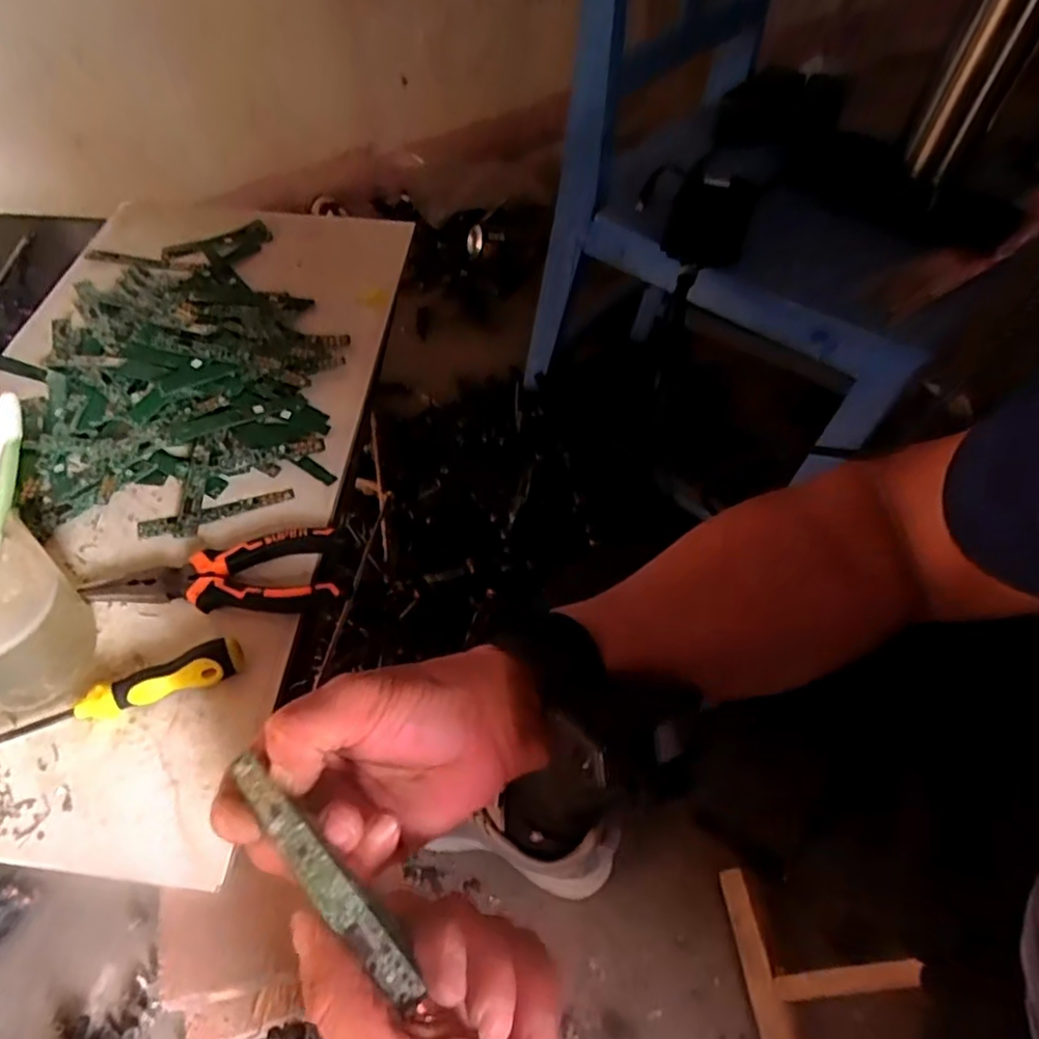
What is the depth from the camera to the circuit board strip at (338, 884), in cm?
23.4
